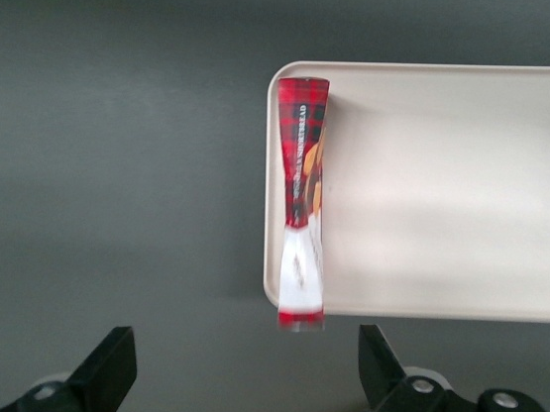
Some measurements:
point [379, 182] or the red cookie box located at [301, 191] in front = the red cookie box located at [301, 191]
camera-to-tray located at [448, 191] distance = 400 mm
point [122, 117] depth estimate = 403 mm
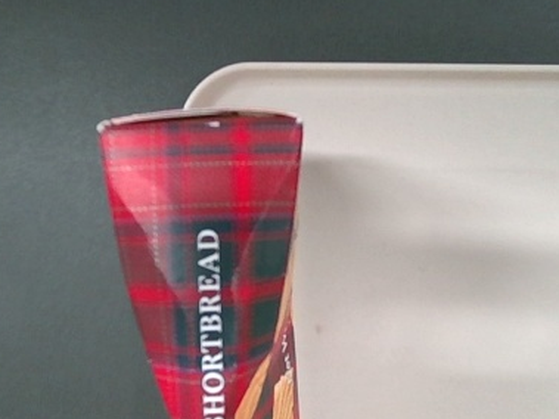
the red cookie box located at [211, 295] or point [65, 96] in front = the red cookie box located at [211, 295]
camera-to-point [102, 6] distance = 284 mm
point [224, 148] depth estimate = 115 mm
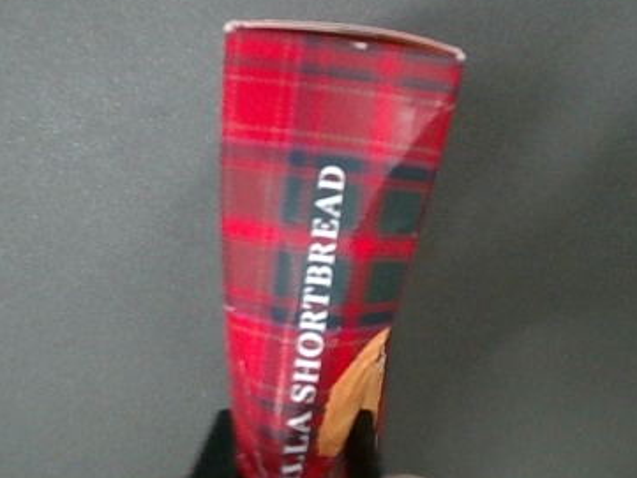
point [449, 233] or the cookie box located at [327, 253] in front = the cookie box located at [327, 253]
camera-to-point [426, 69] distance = 107 mm
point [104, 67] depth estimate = 213 mm
